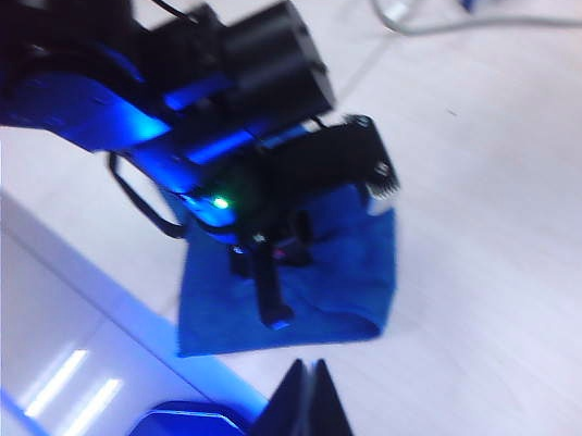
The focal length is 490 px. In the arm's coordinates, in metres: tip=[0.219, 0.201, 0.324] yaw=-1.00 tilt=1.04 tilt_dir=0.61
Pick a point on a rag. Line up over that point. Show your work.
Rag: pixel (343, 289)
Going straight down, the gripper lands at: (367, 418)
Error right in the image: about -0.019 m
Error up in the image: about 0.087 m
Image right, in the arm's axes = (cos(yaw), sin(yaw)) = (cos(-1.00), sin(-1.00)) = (0.540, -0.841)
Image up, in the arm's axes = (-sin(yaw), cos(yaw)) = (0.841, 0.540)
Move = error right * image right + error up * image up = -0.019 * (0.540, -0.841) + 0.087 * (0.841, 0.540) = (0.063, 0.063) m
Goal = tip + move = (0.219, 0.201) + (0.063, 0.063) = (0.282, 0.264) m
Length of the move = sqrt(0.063^2 + 0.063^2) = 0.089 m
Lined up before moving (within 0.02 m)? 0.089 >= 0.02, so no
